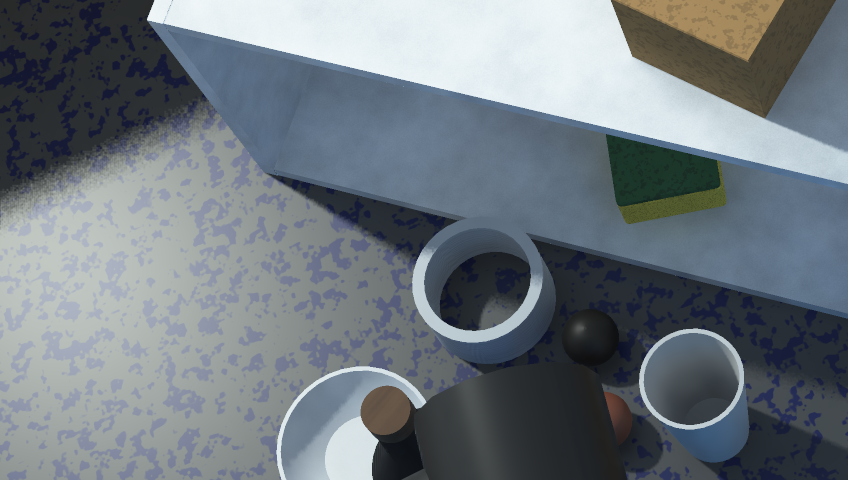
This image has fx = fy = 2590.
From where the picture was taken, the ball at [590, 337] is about six feet away.
